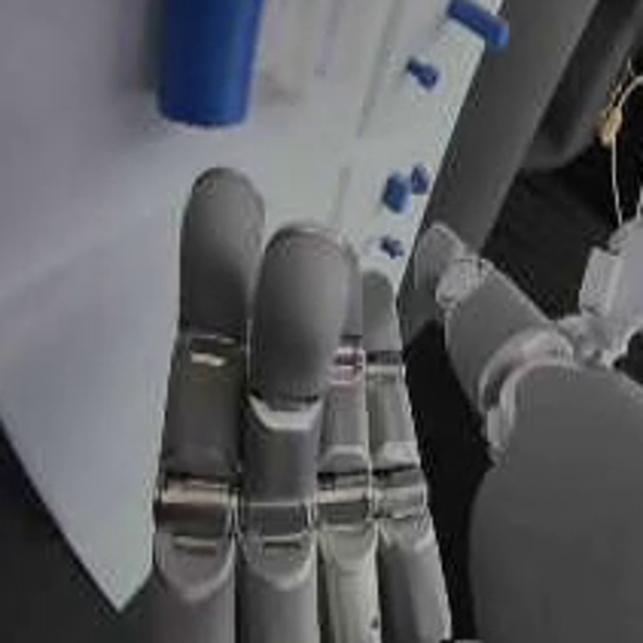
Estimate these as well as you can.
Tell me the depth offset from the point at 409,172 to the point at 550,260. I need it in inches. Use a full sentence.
Behind the point at 409,172, at a greater camera distance, sits the point at 550,260, by 57.1in.
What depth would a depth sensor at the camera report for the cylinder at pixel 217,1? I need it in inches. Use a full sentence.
The distance between the camera and the cylinder at pixel 217,1 comes out to 4.3in.
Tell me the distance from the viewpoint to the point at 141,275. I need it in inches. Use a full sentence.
The point at 141,275 has a depth from the camera of 6.7in.
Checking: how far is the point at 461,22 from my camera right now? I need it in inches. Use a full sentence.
The photo places the point at 461,22 at a depth of 9.1in.
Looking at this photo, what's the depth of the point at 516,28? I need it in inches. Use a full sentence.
In this image, the depth of the point at 516,28 is roughly 13.9in.
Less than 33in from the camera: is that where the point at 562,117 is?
No.
